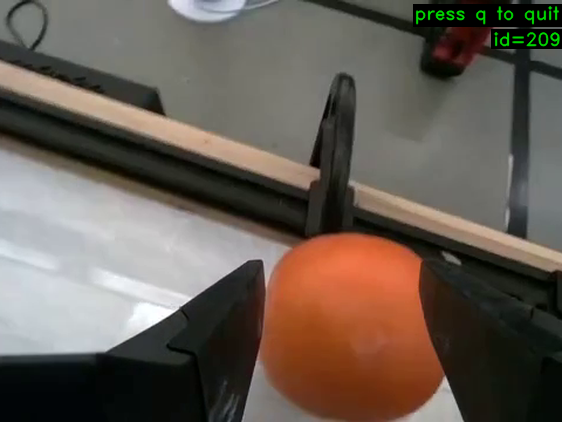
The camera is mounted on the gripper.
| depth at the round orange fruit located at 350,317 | 5.1 in |
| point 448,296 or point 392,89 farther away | point 392,89 |
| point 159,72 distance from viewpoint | 52.7 in |
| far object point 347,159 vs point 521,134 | point 521,134 |
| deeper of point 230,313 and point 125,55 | point 125,55 |
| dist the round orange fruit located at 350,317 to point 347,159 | 3.2 in |
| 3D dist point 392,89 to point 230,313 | 56.5 in |
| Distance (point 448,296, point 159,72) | 56.0 in |
